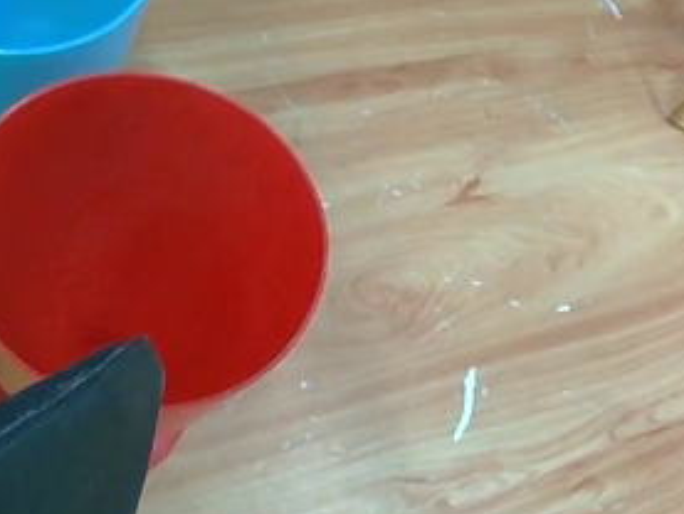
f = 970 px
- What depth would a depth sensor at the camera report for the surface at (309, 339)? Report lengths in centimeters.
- It's 40.5 cm away.
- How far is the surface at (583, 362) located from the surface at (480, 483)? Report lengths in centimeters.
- Roughly 8.1 cm in a straight line.
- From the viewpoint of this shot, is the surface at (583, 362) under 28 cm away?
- no
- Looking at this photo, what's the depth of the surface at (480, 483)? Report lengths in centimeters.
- Close to 40.8 cm.
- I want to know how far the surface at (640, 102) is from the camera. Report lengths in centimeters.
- About 50.7 cm from the camera.
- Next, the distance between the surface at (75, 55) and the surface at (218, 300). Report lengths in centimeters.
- About 8.4 cm.
